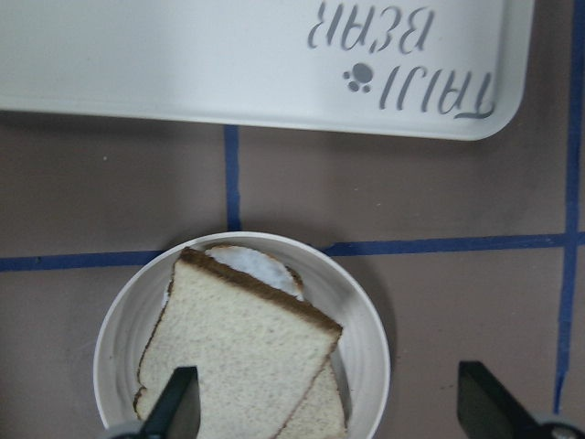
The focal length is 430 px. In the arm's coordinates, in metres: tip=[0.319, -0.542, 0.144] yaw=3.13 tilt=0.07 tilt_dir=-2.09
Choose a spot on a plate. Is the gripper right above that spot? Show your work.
Plate: at (360, 360)
Spot straight below the gripper: (308, 303)
Offset right in the picture ≈ 0.039 m
Offset up in the picture ≈ -0.052 m
Picture right, in the arm's axes = (cos(yaw), sin(yaw)) = (cos(3.13), sin(3.13)) = (-1.000, 0.012)
Picture up, in the arm's axes = (-sin(yaw), cos(yaw)) = (-0.012, -1.000)
Move = offset right · picture right + offset up · picture up = 0.039 · (-1.000, 0.012) + (-0.052) · (-0.012, -1.000) = (-0.038, 0.052) m
Goal = tip + move = (0.319, -0.542) + (-0.038, 0.052) = (0.281, -0.490) m
Length of the move = √((-0.038)² + 0.052²) = 0.064 m
Lined up (within 0.02 m)? 0.064 ≥ 0.02, so no
